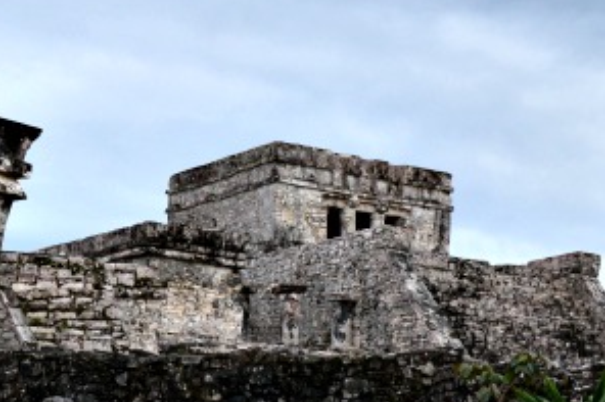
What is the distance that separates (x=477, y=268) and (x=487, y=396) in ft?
56.2

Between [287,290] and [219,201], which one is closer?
[287,290]

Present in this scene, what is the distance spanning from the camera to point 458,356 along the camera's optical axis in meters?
12.8

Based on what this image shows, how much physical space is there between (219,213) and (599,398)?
22455mm

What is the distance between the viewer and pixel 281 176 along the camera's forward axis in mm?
32060

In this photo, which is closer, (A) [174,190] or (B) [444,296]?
(B) [444,296]

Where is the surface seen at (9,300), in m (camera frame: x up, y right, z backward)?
(-1.32, -3.87, -18.73)

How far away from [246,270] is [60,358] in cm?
1323

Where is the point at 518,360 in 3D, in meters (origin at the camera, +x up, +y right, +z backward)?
(-1.36, 1.85, -12.21)

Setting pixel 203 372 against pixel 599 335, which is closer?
pixel 203 372

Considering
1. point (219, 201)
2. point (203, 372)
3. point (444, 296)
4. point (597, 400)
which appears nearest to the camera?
point (597, 400)

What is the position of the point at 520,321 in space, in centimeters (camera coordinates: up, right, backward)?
(-243, 440, -2879)

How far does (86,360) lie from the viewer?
14.3 meters

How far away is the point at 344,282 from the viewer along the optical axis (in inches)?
1037

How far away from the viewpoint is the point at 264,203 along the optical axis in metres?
32.3

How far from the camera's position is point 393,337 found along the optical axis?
24.8 meters

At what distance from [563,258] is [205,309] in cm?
1060

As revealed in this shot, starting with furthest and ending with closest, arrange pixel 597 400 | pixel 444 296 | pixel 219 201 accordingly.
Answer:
pixel 219 201, pixel 444 296, pixel 597 400

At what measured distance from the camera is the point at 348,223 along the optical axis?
33.0m

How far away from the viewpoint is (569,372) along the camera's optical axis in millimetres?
12319

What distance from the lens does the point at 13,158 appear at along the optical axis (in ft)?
71.8

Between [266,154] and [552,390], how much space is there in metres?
21.1

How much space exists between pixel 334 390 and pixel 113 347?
4.86m
